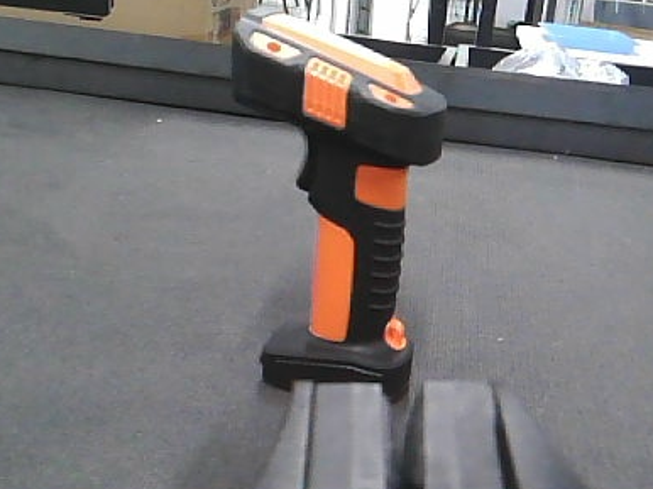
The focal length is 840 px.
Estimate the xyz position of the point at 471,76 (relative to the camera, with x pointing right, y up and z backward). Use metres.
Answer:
(0.158, 0.183, -0.902)

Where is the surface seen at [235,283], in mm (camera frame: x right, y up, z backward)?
(-58, -25, -554)

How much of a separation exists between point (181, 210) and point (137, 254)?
0.302 feet

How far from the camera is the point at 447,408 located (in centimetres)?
10.8

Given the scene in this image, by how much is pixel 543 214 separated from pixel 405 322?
25.8 cm

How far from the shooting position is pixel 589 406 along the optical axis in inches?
17.24

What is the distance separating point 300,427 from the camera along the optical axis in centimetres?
10.4

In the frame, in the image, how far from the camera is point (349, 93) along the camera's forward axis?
14.13 inches

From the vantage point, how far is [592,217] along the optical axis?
28.37 inches

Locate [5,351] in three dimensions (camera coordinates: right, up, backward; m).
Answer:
(-0.165, -0.055, -0.460)

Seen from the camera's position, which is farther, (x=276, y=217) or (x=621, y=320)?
(x=276, y=217)

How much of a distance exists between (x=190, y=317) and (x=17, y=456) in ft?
0.476

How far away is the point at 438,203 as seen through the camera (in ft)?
2.381

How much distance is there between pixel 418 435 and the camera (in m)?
0.104

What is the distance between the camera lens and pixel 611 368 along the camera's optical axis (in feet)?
1.567

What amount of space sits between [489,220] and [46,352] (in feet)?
1.241

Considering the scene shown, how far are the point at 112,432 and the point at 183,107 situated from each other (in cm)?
62.6

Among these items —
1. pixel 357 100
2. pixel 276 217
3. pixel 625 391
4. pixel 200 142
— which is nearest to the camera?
pixel 357 100

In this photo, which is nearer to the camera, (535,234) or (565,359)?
(565,359)

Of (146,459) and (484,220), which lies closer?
(146,459)

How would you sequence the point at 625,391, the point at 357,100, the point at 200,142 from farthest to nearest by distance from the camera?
the point at 200,142
the point at 625,391
the point at 357,100

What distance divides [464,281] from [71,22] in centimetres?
63.3

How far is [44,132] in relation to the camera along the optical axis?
835 mm
